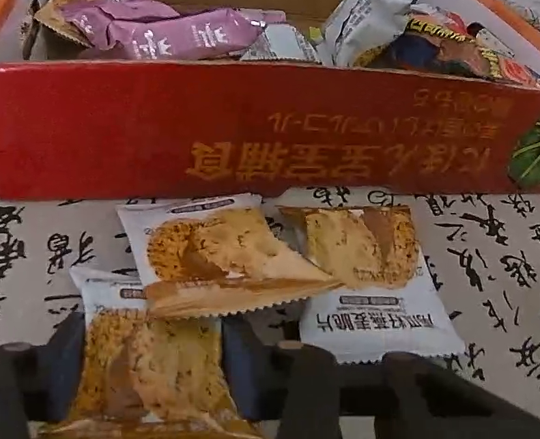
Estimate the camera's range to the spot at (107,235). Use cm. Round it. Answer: 20 cm
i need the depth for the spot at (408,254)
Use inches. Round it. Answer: 8 in
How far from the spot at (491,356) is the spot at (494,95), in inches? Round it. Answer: 4 in
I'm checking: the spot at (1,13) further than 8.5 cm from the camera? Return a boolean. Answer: true
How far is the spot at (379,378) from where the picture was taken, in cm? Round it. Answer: 10 cm
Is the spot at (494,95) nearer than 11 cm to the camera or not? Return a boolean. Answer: false
